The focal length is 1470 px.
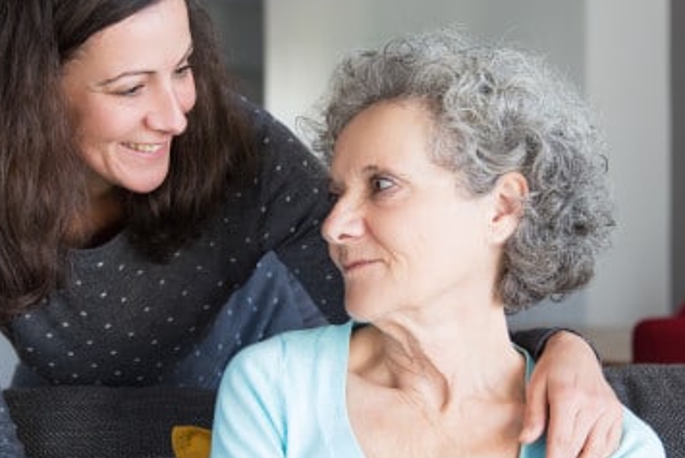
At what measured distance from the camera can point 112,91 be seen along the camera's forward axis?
5.76 ft

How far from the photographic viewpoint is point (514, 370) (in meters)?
1.67

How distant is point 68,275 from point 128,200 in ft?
0.43

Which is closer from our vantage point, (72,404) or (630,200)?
(72,404)

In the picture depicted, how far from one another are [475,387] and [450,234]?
0.19 meters

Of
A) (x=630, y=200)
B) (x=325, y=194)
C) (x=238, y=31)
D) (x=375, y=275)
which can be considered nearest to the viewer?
(x=375, y=275)

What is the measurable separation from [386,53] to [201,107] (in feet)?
1.15

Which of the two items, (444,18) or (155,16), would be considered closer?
(155,16)

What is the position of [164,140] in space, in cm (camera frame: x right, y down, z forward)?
(-21, -11, 179)

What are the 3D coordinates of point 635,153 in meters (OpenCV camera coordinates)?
(1.32, -0.34, 6.66)

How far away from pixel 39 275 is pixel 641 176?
519 centimetres

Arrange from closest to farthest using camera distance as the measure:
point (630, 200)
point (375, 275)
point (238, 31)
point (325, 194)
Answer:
point (375, 275), point (325, 194), point (630, 200), point (238, 31)

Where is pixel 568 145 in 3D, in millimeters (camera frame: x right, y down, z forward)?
(250, -92, 1635)

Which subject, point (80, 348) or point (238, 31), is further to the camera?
point (238, 31)

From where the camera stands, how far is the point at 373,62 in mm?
1663

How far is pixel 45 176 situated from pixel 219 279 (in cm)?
35

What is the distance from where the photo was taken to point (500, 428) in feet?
5.31

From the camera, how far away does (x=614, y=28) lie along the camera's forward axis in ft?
21.4

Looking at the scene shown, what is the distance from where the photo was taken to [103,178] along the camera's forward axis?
1.94 m

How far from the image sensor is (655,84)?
21.9ft

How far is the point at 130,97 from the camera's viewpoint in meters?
1.76

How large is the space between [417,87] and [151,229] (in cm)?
50

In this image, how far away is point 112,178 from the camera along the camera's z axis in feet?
5.91
